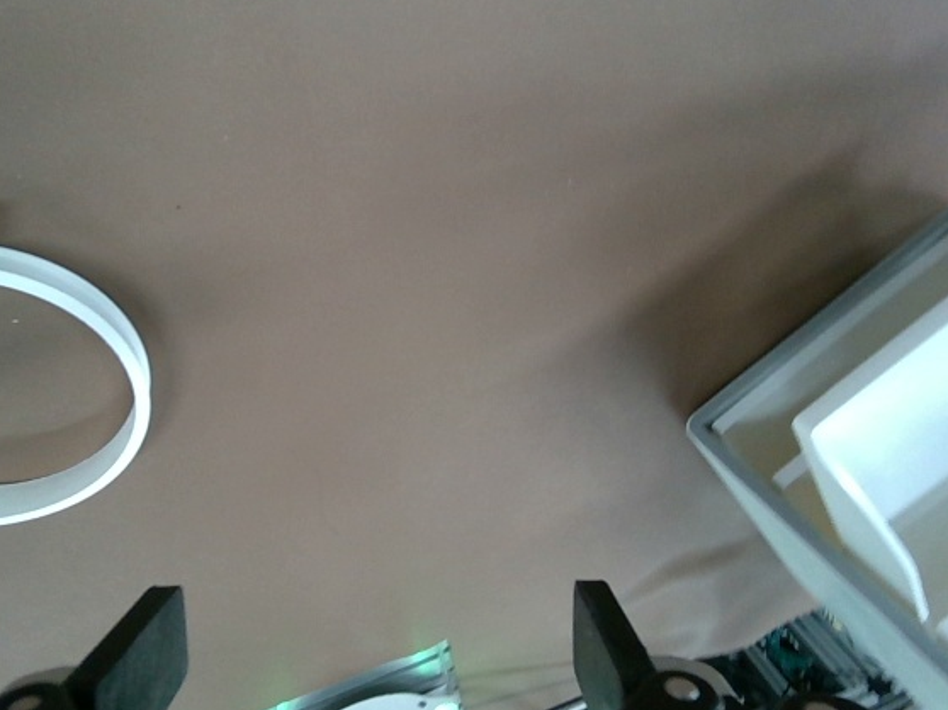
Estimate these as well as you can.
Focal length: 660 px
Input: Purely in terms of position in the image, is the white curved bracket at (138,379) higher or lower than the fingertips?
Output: higher
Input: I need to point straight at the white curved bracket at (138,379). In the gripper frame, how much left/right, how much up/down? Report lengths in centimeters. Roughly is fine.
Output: 14 cm left, 3 cm up
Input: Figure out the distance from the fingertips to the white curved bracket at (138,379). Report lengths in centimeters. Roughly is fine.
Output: about 24 cm
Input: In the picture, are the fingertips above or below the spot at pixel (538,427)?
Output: below
